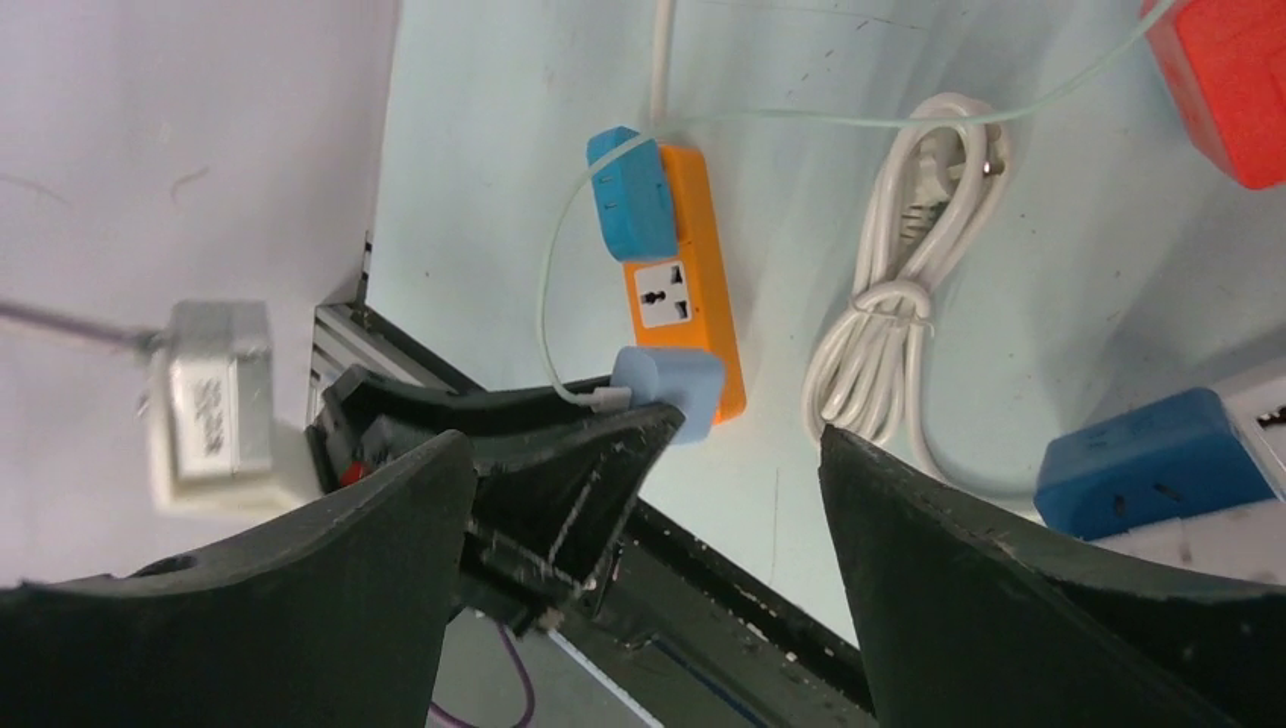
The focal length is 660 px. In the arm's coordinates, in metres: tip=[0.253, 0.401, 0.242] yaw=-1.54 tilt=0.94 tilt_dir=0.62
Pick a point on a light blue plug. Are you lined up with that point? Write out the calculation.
Light blue plug: pixel (668, 375)
Spot straight below the gripper: (912, 351)
Offset right in the picture ≈ -0.065 m
Offset up in the picture ≈ -0.004 m
Picture right, in the arm's axes = (cos(yaw), sin(yaw)) = (cos(-1.54), sin(-1.54)) = (0.031, -1.000)
Picture up, in the arm's axes = (-sin(yaw), cos(yaw)) = (1.000, 0.031)
Move = offset right × picture right + offset up × picture up = -0.065 × (0.031, -1.000) + (-0.004) × (1.000, 0.031) = (-0.006, 0.065) m
Target = tip + move = (0.253, 0.401) + (-0.006, 0.065) = (0.247, 0.466) m
Length of the move = √((-0.006)² + 0.065²) = 0.065 m
Lined up (within 0.02 m)? 0.065 ≥ 0.02, so no
